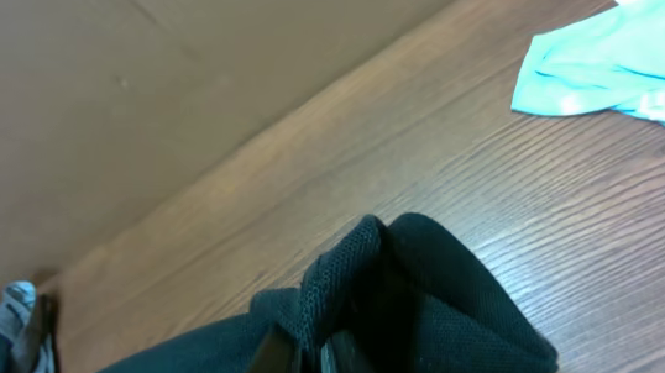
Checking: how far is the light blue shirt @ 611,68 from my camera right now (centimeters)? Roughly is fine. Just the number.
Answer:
50
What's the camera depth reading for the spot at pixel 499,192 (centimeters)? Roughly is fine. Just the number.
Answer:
51
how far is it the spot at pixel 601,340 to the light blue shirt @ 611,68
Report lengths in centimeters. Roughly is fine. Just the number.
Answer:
32
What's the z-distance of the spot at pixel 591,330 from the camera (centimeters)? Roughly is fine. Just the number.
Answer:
42
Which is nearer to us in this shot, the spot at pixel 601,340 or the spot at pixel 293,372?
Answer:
spot at pixel 293,372
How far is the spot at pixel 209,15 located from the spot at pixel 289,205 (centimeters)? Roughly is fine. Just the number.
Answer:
31
